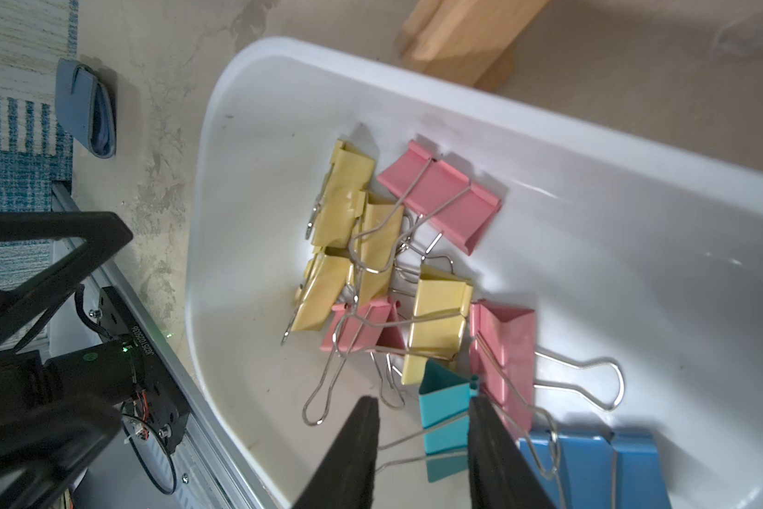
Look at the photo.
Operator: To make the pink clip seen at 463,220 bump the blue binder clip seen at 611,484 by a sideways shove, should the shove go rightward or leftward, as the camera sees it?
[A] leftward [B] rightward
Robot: [B]
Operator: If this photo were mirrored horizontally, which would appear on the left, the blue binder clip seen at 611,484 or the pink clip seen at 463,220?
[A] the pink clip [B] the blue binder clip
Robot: [B]
